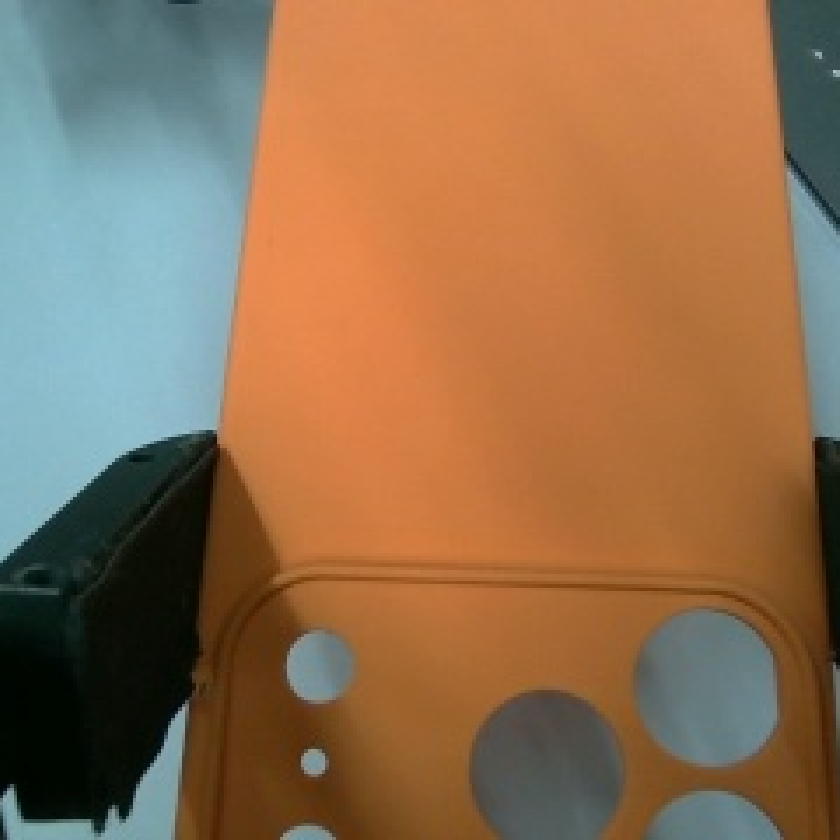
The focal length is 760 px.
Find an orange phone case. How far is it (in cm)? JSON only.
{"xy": [519, 463], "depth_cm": 8.5}
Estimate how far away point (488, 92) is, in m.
0.09
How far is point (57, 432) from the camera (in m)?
0.16
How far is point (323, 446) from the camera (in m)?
0.09
